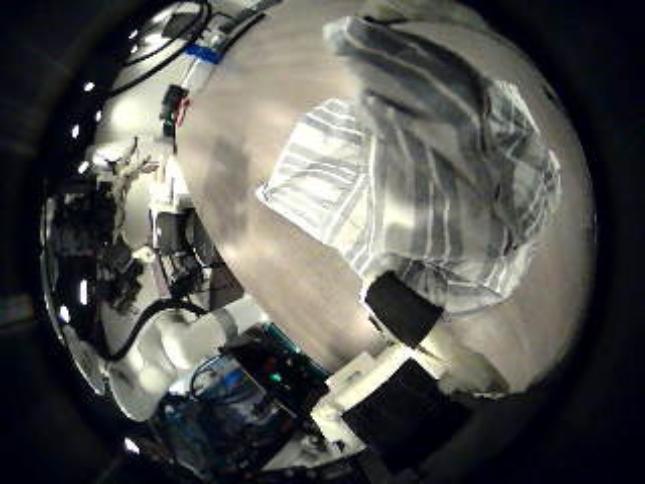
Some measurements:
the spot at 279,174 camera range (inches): 7
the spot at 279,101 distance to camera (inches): 9
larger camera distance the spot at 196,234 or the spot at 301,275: spot at 196,234
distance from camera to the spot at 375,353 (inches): 8
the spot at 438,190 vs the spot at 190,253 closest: spot at 438,190
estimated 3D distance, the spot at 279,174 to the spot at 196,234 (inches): 67
